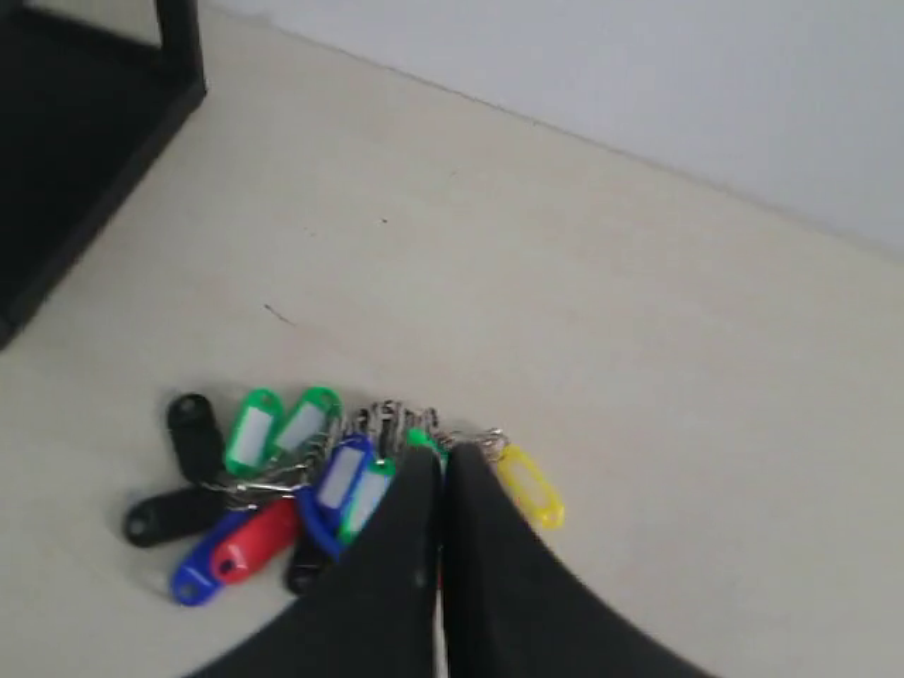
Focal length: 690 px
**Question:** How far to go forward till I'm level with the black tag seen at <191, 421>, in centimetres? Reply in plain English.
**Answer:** Estimated 20.9 centimeters.

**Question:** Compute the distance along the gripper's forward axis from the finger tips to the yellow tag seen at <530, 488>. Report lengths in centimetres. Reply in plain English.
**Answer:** Roughly 22.3 centimeters ahead of the tips.

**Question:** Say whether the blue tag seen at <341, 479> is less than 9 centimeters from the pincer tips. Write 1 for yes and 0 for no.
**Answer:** 0

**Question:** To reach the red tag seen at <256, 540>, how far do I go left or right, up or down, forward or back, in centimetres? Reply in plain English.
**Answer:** 8.7 centimeters to the left, 14.2 centimeters down and 16.7 centimeters forward, gripper frame.

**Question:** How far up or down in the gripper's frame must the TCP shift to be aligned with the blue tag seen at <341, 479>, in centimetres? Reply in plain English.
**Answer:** For the arm to point straight at the blue tag seen at <341, 479>, its up/down shift in the gripper's frame is 12.3 centimeters down.

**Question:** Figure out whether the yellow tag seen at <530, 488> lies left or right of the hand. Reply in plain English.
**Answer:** Looks like right.

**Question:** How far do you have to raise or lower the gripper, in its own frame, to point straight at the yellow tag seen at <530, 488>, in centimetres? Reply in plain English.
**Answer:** For the arm to point straight at the yellow tag seen at <530, 488>, its up/down shift in the tool frame is 15.4 centimeters down.

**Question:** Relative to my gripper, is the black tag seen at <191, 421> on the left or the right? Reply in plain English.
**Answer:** Looks like left.

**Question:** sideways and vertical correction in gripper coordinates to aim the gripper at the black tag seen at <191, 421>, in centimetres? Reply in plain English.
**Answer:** In the gripper frame, pointing the fingers straight at the black tag seen at <191, 421> calls for a shift of 12.6 centimeters to the left and 10.3 centimeters down.

